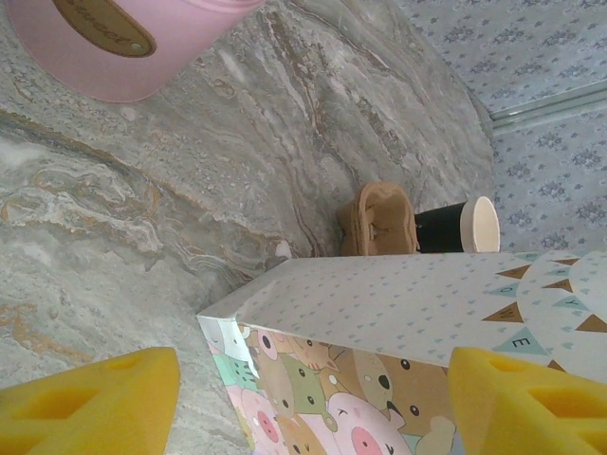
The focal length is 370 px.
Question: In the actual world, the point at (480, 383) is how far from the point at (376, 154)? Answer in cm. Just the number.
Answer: 44.5

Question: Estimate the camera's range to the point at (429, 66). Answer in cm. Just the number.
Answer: 63.9

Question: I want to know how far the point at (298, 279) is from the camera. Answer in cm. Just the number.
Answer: 30.4

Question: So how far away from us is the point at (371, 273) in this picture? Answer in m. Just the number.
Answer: 0.272

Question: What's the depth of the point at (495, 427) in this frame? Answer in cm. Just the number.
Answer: 7.1

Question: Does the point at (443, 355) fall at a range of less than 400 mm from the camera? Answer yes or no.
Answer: Yes.

